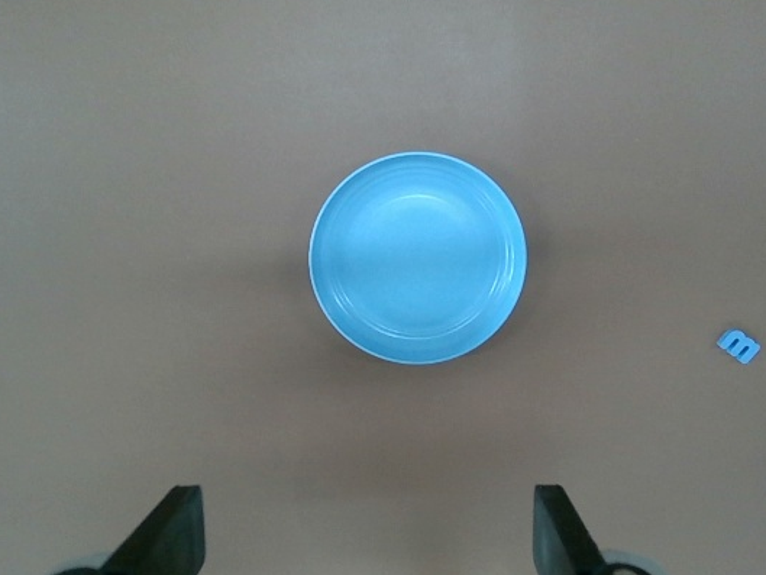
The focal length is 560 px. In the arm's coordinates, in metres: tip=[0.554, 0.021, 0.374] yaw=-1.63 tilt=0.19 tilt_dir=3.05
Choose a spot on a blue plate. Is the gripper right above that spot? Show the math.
Blue plate: pixel (417, 258)
Spot straight below the gripper: (396, 242)
Offset right in the image ≈ 0.020 m
Offset up in the image ≈ -0.016 m
Image right, in the arm's axes = (cos(yaw), sin(yaw)) = (cos(-1.63), sin(-1.63)) = (-0.059, -0.998)
Image up, in the arm's axes = (-sin(yaw), cos(yaw)) = (0.998, -0.059)
Move = offset right * image right + offset up * image up = 0.020 * (-0.059, -0.998) + (-0.016) * (0.998, -0.059) = (-0.017, -0.019) m
Goal = tip + move = (0.554, 0.021) + (-0.017, -0.019) = (0.537, 0.002) m
Distance to move = sqrt((-0.017)^2 + (-0.019)^2) = 0.025 m
Lined up (within 0.02 m)? 0.025 >= 0.02, so no
